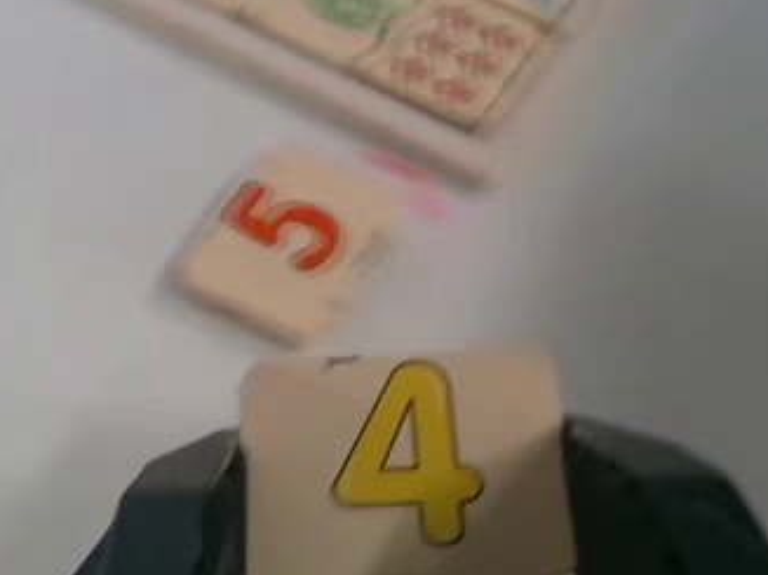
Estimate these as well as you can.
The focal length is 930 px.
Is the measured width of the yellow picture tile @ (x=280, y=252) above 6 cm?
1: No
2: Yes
1: No

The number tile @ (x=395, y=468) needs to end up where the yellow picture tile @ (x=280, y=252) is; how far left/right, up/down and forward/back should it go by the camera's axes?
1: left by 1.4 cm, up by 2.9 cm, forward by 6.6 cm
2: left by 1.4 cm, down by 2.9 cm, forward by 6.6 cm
1: left by 1.4 cm, up by 2.9 cm, forward by 6.6 cm

